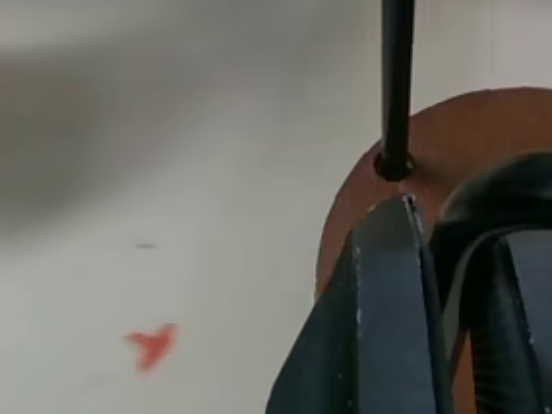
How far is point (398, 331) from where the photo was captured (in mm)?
68

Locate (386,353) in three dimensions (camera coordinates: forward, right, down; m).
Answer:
(0.066, 0.010, 0.012)

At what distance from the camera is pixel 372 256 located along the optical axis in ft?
0.25

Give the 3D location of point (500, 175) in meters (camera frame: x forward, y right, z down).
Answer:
(0.070, 0.021, -0.003)

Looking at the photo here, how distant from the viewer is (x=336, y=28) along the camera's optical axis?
0.27m

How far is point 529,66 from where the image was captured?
249 millimetres

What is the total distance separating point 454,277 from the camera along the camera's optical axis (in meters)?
0.08

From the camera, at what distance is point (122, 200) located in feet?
0.79

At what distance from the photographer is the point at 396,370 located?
0.213 ft

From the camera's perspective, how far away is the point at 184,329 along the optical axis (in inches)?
8.60

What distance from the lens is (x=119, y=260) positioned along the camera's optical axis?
232mm
